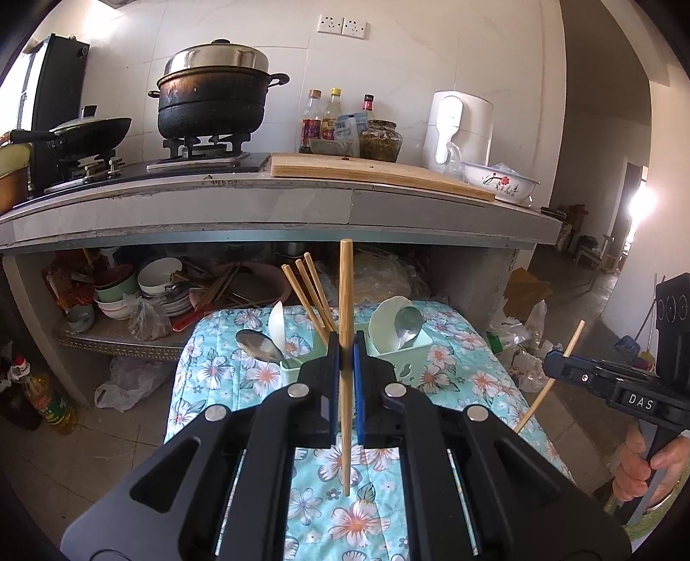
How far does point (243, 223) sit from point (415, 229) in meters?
0.28

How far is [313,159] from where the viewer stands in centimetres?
52.4

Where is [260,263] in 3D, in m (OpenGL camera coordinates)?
(-0.268, 0.033, -0.792)

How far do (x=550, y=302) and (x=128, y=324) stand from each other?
273.7cm

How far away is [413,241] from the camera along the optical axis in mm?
507

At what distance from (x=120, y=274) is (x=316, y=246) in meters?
0.65

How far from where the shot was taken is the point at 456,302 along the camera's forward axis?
2.353 ft

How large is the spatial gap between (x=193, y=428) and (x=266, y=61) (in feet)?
2.31

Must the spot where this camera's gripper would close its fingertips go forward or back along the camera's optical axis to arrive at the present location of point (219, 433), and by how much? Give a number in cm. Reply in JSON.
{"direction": "back", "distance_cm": 7.2}

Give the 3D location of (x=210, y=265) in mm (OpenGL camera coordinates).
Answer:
(-412, 28, -725)

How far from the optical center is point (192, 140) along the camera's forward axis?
443 millimetres

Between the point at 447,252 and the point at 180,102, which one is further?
the point at 447,252

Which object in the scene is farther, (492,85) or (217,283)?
(492,85)

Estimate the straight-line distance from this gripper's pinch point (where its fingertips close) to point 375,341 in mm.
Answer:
213

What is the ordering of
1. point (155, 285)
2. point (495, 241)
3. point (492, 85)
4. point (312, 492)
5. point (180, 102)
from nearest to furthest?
point (312, 492) < point (180, 102) < point (495, 241) < point (155, 285) < point (492, 85)

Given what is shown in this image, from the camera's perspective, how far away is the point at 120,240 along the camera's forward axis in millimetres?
355

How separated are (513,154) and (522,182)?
2.567ft

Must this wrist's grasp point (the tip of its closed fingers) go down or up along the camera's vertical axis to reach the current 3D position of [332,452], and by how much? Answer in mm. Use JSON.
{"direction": "down", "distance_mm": 198}

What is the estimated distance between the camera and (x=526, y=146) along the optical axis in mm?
1016

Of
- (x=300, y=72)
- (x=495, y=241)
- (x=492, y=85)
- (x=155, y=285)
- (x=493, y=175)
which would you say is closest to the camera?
(x=493, y=175)

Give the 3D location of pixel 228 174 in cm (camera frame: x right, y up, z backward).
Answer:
(-19.4, 16.5, -38.4)

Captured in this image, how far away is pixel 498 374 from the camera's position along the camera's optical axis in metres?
0.42

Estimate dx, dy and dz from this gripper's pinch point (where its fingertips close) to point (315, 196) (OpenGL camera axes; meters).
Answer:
(-0.047, 0.152, -0.253)

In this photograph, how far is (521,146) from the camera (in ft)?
3.32

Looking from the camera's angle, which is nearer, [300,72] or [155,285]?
[155,285]

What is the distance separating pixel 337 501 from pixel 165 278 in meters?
0.70

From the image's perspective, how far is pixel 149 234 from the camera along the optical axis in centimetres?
36.1
